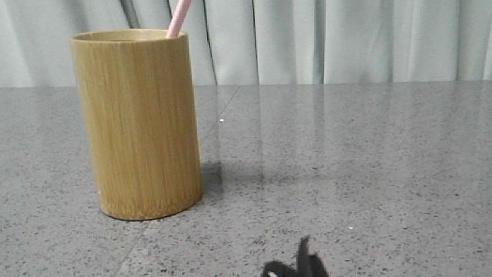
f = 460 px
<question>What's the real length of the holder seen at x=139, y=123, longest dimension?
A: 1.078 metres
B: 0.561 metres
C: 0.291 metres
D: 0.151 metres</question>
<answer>D: 0.151 metres</answer>
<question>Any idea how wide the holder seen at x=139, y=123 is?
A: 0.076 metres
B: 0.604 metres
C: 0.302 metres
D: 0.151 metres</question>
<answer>A: 0.076 metres</answer>
